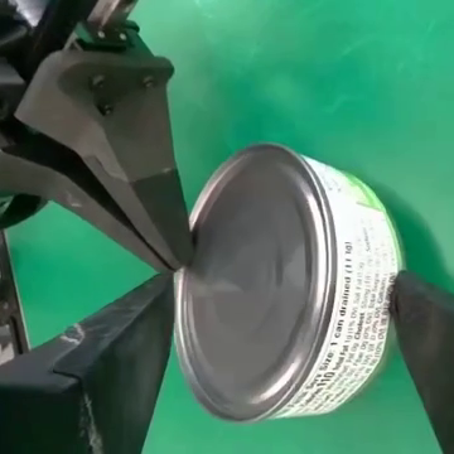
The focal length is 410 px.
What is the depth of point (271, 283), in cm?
11.7
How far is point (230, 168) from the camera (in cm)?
13.8
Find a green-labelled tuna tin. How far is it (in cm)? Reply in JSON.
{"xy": [284, 284], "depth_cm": 11.3}
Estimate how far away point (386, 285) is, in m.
0.11
